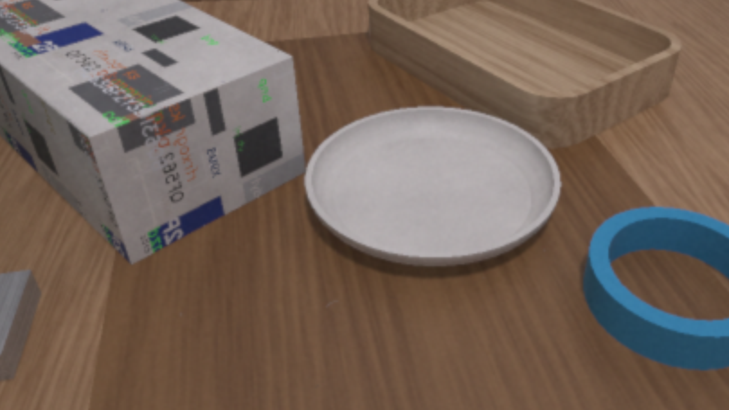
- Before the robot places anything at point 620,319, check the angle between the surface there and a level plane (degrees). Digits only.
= 90
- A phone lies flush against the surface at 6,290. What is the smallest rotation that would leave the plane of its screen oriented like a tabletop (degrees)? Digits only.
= 0
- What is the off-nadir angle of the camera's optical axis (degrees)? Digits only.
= 52
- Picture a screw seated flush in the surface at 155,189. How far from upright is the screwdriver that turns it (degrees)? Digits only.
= 90
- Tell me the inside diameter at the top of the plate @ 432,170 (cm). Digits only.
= 14.9
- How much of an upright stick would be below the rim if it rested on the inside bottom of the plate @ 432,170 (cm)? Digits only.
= 1.6
